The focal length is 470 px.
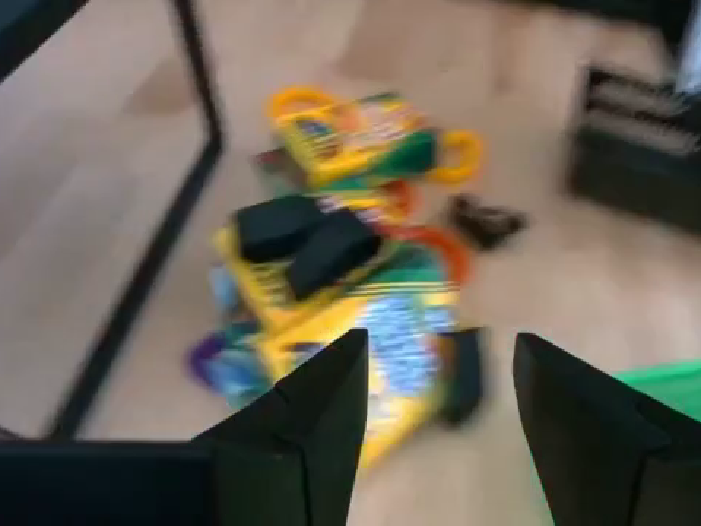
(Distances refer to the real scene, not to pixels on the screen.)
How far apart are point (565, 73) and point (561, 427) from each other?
1.441 ft

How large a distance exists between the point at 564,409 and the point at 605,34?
0.531m

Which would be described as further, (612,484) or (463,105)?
(463,105)

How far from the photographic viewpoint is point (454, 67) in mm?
421

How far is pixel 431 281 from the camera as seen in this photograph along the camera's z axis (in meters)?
0.246

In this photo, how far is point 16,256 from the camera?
287 millimetres

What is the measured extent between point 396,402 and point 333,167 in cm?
14.9

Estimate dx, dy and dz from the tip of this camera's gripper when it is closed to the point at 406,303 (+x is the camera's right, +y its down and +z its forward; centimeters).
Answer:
(0.9, 0.0, 13.2)

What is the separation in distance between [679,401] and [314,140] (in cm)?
26.0

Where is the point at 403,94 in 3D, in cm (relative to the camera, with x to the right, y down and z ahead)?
(4.5, -14.2, 39.5)

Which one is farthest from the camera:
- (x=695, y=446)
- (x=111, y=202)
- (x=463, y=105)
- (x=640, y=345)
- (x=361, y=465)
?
(x=463, y=105)

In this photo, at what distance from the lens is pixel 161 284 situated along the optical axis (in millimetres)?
281

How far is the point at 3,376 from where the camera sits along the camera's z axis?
24.7cm

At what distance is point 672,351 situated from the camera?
0.269 m

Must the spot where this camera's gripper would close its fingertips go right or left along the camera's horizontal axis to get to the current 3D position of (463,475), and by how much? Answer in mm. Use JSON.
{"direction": "right", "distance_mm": 35}

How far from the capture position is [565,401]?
0.251 feet

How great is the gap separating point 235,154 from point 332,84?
0.364ft

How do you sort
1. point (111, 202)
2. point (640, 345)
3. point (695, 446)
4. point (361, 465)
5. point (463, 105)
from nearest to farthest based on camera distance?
point (695, 446) → point (361, 465) → point (640, 345) → point (111, 202) → point (463, 105)

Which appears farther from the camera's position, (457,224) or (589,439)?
(457,224)

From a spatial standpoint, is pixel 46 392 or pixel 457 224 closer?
pixel 46 392

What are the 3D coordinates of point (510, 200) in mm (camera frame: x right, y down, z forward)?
(116, -45, 333)

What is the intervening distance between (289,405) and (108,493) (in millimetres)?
33

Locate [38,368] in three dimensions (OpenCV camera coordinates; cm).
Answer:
(-15.6, 5.3, 25.0)

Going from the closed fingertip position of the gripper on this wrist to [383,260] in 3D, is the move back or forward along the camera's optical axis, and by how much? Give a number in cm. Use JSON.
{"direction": "forward", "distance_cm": 14.0}

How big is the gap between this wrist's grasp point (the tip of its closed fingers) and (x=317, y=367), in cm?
3.5

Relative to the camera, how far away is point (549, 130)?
37.9 cm

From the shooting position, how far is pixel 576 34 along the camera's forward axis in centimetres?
46.9
